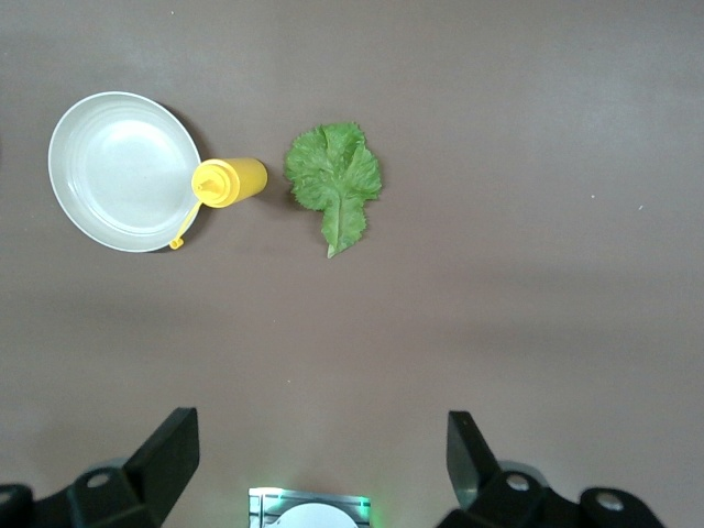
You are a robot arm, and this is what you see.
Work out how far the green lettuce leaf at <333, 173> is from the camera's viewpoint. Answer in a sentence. The distance from the camera to the green lettuce leaf at <333, 173> is 53.2 cm.
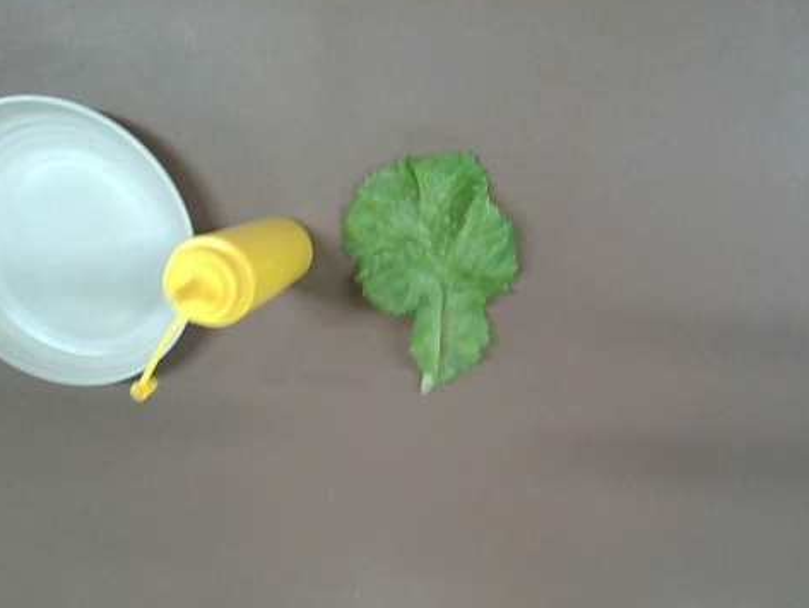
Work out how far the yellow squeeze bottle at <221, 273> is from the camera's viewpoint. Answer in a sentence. The distance from the camera to the yellow squeeze bottle at <221, 273> is 33.6 cm.
